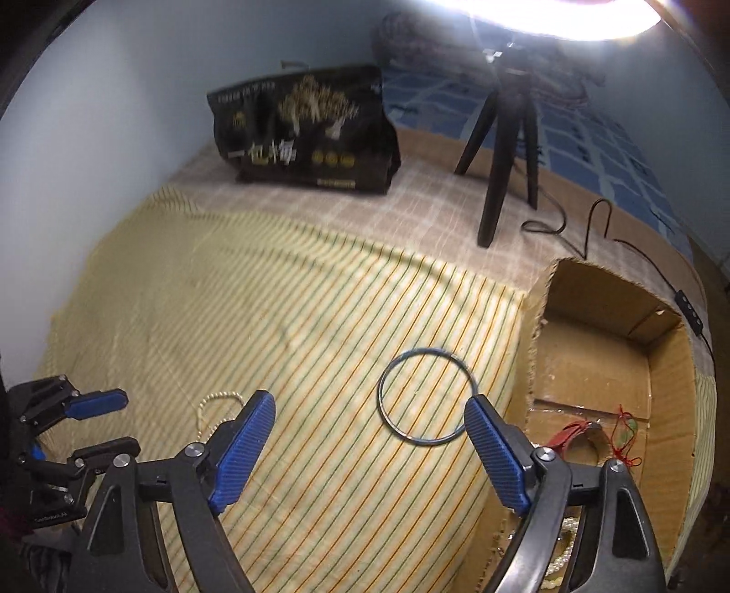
When the point at (496, 205) and the red strap near (570, 434) are compared by distance to the camera, the closer is the red strap near (570, 434).
Straight-line distance, the red strap near (570, 434) to the box near (593, 365): 2.9in.
Between the point at (308, 341) and the point at (478, 96), the one lying at greater depth is the point at (478, 96).
Going straight from the point at (496, 205) to the point at (567, 214) covers 5.4in.
